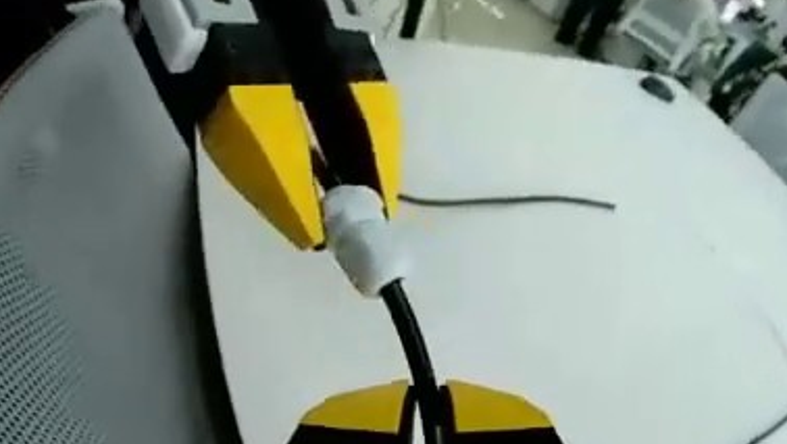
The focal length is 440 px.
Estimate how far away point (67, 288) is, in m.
0.18
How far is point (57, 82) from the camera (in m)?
0.20
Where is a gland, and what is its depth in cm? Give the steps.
Position in the image: (361, 232)
Endpoints: (332, 190), (392, 281)
Size in the image = sqrt((392 - 332)^2 + (281 - 190)^2) = 109 px
Real size ≈ 3.1 cm
Depth = focal length * real size / size in the image = 440 * 3.1 / 109 = 12.5 cm
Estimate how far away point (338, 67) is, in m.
0.14
